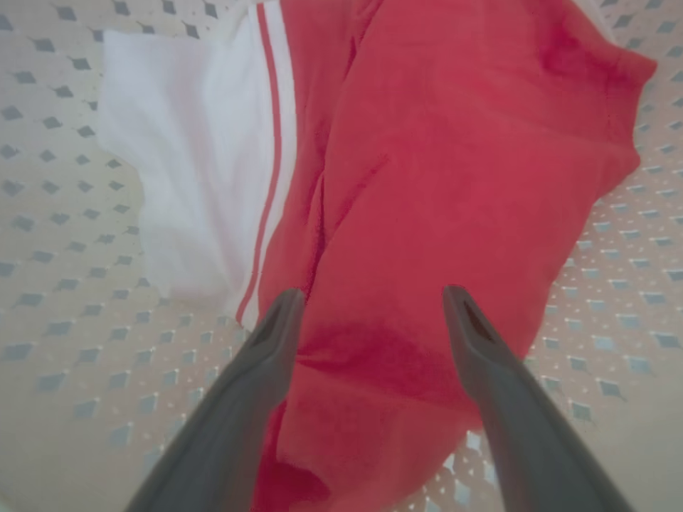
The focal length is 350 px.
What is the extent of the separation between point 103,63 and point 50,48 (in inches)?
0.87

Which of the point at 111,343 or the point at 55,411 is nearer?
the point at 55,411

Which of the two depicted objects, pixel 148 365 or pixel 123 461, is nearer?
pixel 123 461

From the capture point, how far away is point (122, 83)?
0.170m

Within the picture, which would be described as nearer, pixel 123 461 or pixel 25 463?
pixel 25 463

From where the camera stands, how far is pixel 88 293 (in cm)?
17.4

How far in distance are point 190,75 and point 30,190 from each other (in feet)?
0.294

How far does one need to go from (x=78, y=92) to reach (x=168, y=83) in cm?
3.8

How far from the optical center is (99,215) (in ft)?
0.599

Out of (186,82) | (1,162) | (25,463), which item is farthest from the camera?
(186,82)

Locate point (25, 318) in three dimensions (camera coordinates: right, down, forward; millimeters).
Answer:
(-124, 25, 143)

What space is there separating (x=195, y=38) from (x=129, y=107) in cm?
4.7

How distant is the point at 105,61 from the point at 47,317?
0.114m

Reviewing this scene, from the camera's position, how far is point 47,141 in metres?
0.162

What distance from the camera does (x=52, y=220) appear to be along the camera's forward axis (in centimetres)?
17.3

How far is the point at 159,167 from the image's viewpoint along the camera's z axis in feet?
0.610

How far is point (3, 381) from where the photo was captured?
12.2 cm

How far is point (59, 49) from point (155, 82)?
0.127 feet

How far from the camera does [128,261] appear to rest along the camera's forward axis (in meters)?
0.189

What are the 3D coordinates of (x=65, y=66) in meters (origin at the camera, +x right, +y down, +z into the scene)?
(-0.114, -0.079, 0.153)

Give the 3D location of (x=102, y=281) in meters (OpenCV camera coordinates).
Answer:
(-0.117, 0.013, 0.181)

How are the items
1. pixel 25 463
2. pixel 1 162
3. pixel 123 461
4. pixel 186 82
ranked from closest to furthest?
pixel 25 463, pixel 123 461, pixel 1 162, pixel 186 82

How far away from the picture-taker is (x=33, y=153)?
160 millimetres
